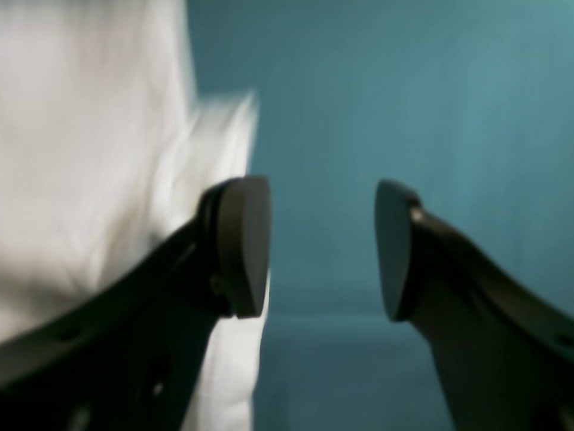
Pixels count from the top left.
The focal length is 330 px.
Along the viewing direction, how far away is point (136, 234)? roughly 21.1 centimetres
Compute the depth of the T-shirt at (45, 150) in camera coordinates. roughly 20.6 centimetres
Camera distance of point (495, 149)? roughly 25.9 centimetres
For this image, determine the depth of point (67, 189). roughly 20.7 centimetres
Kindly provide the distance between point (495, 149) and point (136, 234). roughly 27.9 centimetres
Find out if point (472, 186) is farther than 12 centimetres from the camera yes
